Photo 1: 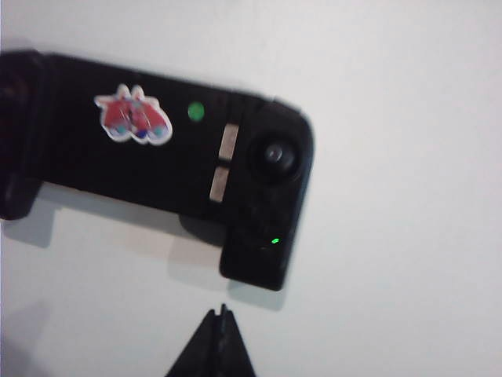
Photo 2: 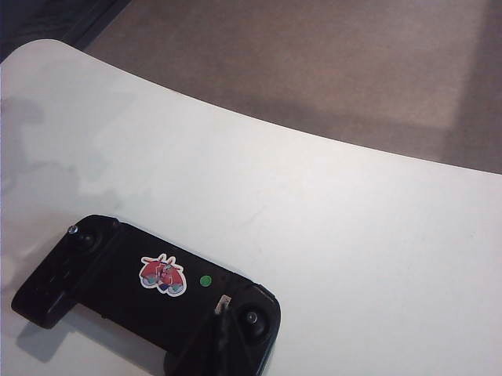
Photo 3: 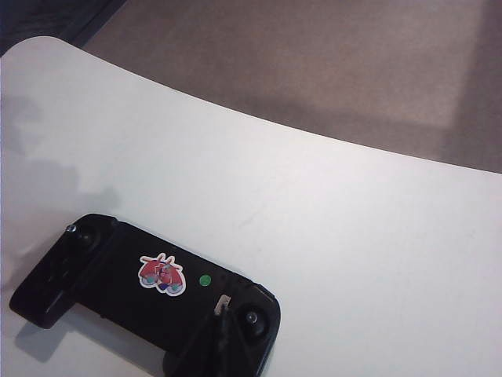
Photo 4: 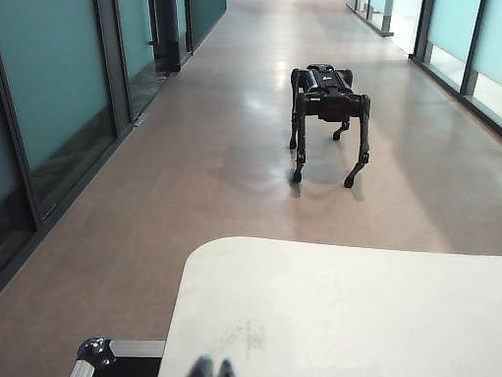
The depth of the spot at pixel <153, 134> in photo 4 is 2146 mm.
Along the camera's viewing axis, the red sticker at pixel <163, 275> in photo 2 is 307 mm out.
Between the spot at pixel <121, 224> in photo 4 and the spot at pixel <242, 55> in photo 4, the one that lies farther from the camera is the spot at pixel <242, 55> in photo 4.
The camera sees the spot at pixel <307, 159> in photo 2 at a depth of 383 mm.
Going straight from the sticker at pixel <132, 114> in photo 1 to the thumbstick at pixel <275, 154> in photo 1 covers 89 mm.
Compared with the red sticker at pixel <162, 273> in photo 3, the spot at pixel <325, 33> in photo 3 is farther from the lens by 993 mm.
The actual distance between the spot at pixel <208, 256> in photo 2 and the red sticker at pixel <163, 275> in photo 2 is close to 50 mm.
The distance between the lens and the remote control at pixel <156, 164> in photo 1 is 209 mm.
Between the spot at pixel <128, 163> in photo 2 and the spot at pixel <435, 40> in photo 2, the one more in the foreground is the spot at pixel <128, 163> in photo 2.
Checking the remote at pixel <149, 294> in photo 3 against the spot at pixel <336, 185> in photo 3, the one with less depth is the remote at pixel <149, 294> in photo 3.
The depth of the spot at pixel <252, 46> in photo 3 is 1301 mm.
